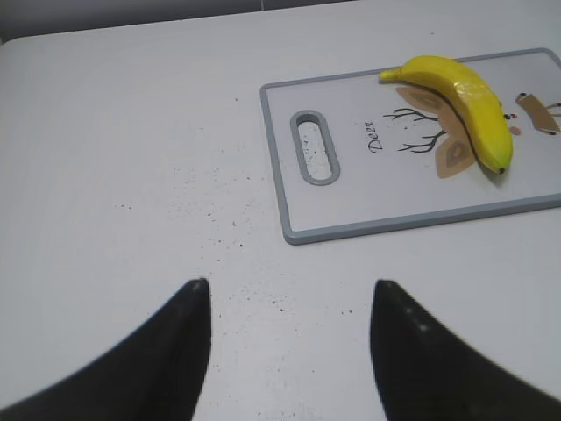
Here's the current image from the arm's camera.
Depth estimate for point <102, 80>, please. Use m.
=> 0.554 m
Give the depth of point <31, 74> relative to the camera. Use m.
=> 0.570 m
Which is further off, point <148, 387> or point <366, 28>?
=> point <366, 28>
In terms of distance from the camera, does point <443, 182> exceed point <79, 79>? (yes/no)
=> no
